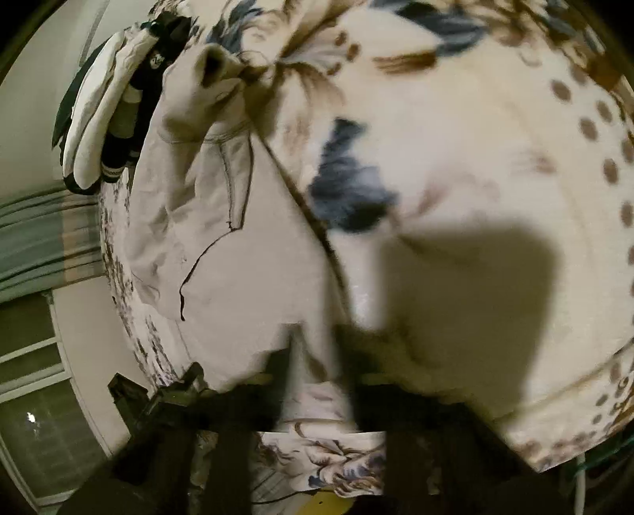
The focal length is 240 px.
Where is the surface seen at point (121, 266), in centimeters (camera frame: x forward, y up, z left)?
(59.6, 0.6, 61.3)

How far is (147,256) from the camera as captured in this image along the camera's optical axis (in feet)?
0.840

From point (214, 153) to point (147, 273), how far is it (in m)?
0.206

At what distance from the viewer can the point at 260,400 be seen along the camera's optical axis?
2.74 inches

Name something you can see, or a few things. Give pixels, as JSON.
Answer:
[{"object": "garment", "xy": [245, 253]}]

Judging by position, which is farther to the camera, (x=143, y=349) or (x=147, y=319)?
(x=143, y=349)

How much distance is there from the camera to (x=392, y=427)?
0.186 ft

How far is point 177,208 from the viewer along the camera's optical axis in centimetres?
19.4

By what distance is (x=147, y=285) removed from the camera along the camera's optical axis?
28.3 centimetres

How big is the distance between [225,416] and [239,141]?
16.5 cm

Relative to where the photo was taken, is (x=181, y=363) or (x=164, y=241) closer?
(x=164, y=241)

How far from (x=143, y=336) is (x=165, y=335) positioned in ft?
1.015

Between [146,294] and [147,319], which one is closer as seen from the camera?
[146,294]

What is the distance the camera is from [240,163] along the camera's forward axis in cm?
15.8

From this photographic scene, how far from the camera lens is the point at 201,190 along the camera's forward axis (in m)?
0.174

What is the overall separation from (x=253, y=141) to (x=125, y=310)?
37.04 inches

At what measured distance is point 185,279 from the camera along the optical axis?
0.239 metres

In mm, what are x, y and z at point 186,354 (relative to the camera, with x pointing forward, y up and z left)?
(306, -126, 187)
